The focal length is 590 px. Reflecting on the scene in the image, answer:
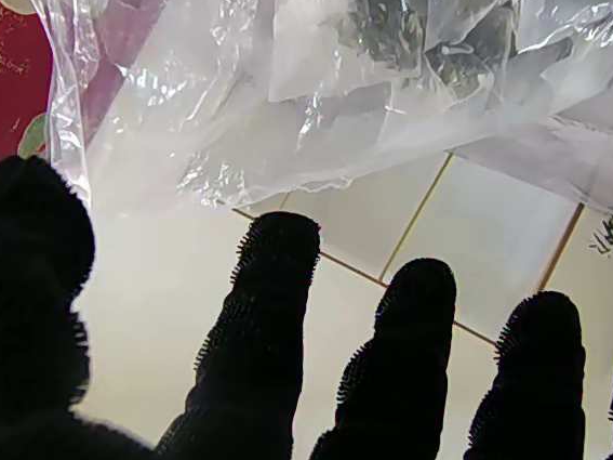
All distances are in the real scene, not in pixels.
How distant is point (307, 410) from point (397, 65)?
34.3cm

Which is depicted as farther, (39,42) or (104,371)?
(104,371)

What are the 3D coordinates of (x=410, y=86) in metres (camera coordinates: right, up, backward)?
(0.037, 0.051, -0.208)

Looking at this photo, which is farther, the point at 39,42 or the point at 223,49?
the point at 39,42

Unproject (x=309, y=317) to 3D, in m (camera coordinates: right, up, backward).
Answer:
(0.004, -0.075, -0.506)

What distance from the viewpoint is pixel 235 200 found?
0.219 meters

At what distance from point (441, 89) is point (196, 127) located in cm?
8.7

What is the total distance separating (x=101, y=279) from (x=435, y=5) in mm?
484

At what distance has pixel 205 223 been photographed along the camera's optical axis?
22.52 inches

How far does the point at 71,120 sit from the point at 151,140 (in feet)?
0.079

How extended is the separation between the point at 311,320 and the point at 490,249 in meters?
0.160

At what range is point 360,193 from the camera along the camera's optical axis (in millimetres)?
513

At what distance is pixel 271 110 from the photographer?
205mm

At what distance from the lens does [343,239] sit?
511 mm

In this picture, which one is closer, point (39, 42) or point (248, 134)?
point (248, 134)

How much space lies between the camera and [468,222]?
18.64 inches

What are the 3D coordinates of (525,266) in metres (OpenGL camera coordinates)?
(0.172, -0.029, -0.451)

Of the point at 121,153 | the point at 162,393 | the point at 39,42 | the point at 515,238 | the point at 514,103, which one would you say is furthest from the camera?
the point at 162,393

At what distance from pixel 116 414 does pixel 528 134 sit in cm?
42.0

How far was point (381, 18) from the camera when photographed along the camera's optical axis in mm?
197

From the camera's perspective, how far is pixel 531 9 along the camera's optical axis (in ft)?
0.609

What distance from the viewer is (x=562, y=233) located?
448mm

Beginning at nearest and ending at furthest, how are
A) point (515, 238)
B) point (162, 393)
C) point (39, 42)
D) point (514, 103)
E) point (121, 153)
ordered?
point (121, 153)
point (514, 103)
point (39, 42)
point (515, 238)
point (162, 393)
